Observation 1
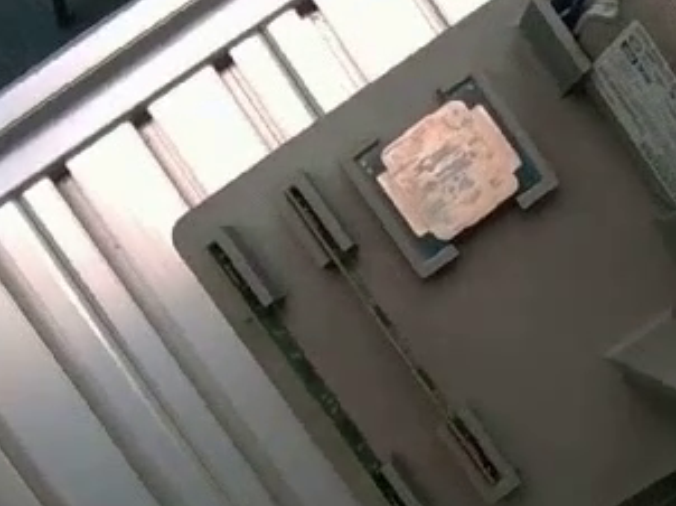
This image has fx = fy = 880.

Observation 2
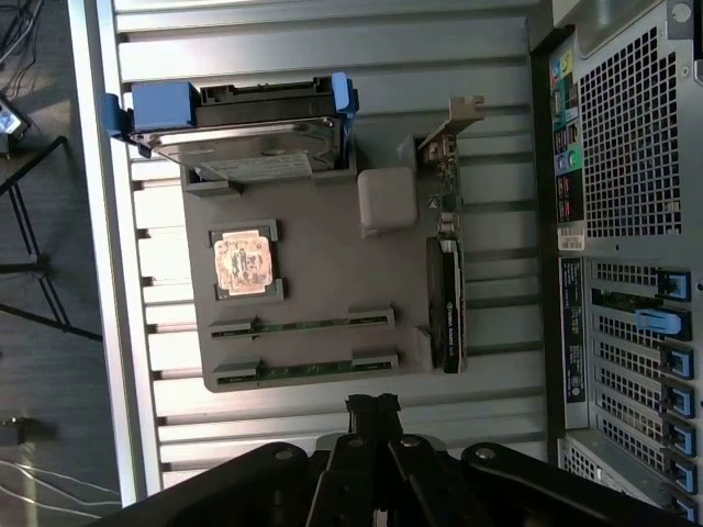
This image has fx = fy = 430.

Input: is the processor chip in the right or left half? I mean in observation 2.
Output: Left.
